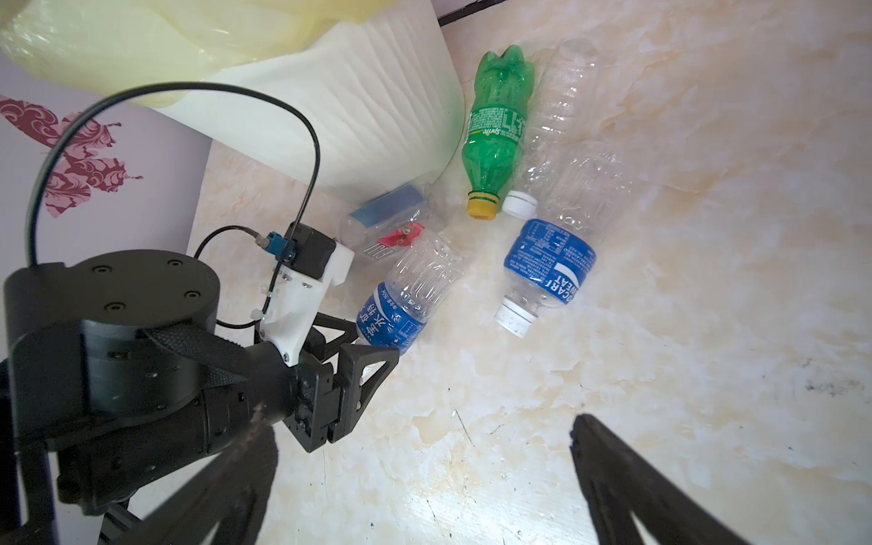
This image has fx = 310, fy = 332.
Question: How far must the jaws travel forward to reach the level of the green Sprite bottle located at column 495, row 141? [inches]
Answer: approx. 9.7 in

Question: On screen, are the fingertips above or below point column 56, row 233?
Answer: below

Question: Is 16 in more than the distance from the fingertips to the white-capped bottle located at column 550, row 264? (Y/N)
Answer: Y

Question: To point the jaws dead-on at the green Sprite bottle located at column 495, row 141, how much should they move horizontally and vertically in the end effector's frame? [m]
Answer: right: 0.073 m, then up: 0.050 m

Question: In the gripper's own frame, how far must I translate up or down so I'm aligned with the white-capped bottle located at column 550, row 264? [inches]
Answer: down: 0.9 in

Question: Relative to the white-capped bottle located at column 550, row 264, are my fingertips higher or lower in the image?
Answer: lower

